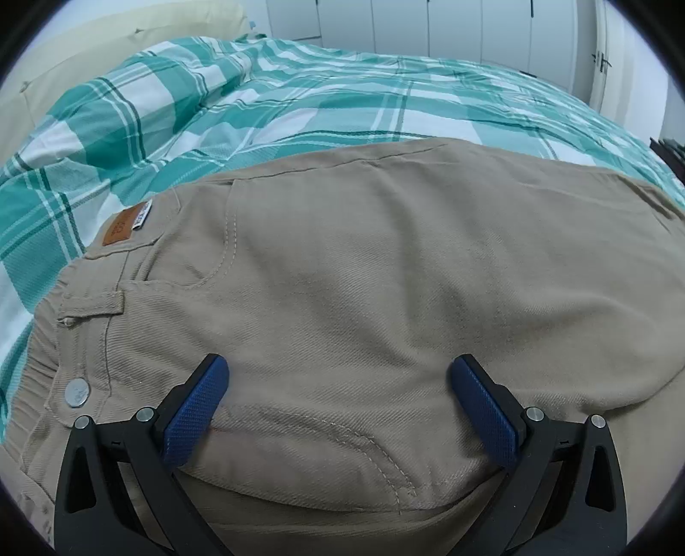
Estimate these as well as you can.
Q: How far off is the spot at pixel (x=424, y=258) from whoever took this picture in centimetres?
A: 11.8 cm
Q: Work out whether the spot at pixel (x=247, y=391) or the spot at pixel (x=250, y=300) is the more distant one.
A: the spot at pixel (x=250, y=300)
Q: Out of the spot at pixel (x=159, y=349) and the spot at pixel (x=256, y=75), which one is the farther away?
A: the spot at pixel (x=256, y=75)
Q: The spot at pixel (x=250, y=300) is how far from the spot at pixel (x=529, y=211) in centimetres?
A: 16.8 cm
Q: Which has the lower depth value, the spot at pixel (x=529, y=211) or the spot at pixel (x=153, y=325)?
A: the spot at pixel (x=153, y=325)
